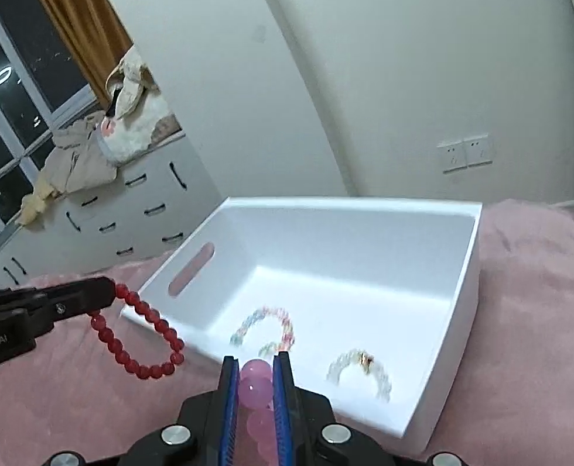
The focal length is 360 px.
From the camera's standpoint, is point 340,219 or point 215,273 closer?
point 340,219

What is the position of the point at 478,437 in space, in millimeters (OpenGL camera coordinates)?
(137, -135, -194)

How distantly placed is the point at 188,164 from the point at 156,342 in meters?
1.124

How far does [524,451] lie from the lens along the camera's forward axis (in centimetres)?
16.6

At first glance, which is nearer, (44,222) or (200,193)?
(200,193)

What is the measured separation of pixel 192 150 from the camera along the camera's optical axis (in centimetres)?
139.5

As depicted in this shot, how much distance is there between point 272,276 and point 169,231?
53.19 inches

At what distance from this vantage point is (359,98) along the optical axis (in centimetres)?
99.2

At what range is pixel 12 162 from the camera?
7.377 feet

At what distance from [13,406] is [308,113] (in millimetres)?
923

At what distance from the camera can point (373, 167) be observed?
111.7 cm

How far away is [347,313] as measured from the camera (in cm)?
34.8

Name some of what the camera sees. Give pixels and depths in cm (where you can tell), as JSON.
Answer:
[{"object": "bin", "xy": [468, 282], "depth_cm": 22.3}, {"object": "pink bead bracelet", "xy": [255, 393]}]

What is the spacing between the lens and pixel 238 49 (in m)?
0.832

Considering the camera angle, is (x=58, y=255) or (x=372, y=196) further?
(x=58, y=255)

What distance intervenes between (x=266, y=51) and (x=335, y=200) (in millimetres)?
661

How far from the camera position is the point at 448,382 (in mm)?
220

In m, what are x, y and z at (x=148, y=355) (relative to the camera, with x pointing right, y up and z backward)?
(-0.171, -0.151, -0.404)
